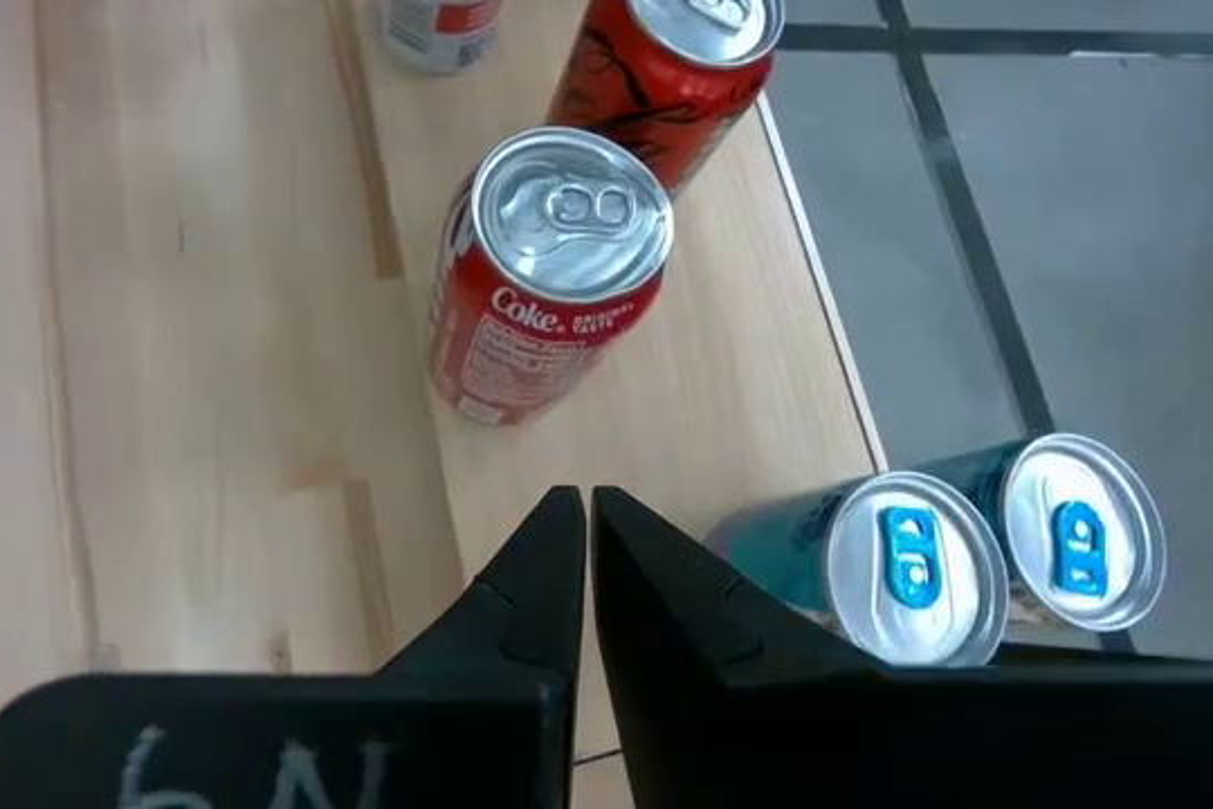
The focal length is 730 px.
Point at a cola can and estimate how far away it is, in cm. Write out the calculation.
Position in the image: (436, 32)
Edges: (382, 37), (493, 37)
Span in pixels = 493 - 382 = 111 px
Actual span ≈ 5.0 cm
Depth = focal length · actual span / span in pixels = 730 · 5.0 / 111 = 32.9 cm
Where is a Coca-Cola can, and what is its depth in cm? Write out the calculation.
Position in the image: (558, 239)
Edges: (458, 195), (607, 345)
Span in pixels = √((607 - 458)² + (345 - 195)²) = 211 px
Actual span ≈ 5.8 cm
Depth = focal length · actual span / span in pixels = 730 · 5.8 / 211 = 20.1 cm
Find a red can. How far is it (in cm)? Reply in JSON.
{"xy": [672, 57], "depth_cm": 22.2}
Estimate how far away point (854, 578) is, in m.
0.176
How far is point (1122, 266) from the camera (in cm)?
163.4
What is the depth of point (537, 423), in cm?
31.0
